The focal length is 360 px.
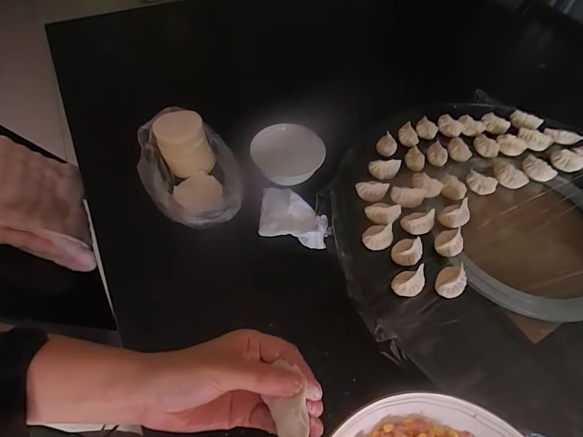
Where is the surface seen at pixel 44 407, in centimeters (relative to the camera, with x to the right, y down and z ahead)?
(-16.9, 12.9, 24.8)

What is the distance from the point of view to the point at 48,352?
25.7cm

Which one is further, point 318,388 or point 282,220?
point 282,220

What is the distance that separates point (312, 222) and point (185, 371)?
0.359 m

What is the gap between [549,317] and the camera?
0.491 metres

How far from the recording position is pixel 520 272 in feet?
1.731

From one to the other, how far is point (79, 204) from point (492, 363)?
2.472 ft

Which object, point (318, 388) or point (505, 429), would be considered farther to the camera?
point (505, 429)

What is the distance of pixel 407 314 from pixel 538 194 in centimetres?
34.5

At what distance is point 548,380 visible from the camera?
0.430 meters

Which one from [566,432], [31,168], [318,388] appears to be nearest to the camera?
[318,388]

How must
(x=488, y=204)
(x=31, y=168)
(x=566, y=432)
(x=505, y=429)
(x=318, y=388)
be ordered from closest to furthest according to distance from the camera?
(x=318, y=388) → (x=505, y=429) → (x=566, y=432) → (x=488, y=204) → (x=31, y=168)

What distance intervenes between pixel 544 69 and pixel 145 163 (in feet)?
4.765

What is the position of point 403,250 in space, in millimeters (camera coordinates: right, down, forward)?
(155, 44, 499)

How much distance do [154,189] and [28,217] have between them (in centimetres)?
20.0

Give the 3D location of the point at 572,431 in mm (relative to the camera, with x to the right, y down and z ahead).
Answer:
(307, 234, 397)

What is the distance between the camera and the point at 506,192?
24.03 inches

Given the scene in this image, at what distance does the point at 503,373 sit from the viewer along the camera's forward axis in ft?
1.407

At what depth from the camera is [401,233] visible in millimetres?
553

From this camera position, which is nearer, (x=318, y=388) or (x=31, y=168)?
(x=318, y=388)

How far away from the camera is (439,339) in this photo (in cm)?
44.9

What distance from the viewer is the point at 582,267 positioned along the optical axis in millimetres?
528

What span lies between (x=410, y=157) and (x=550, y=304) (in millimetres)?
301
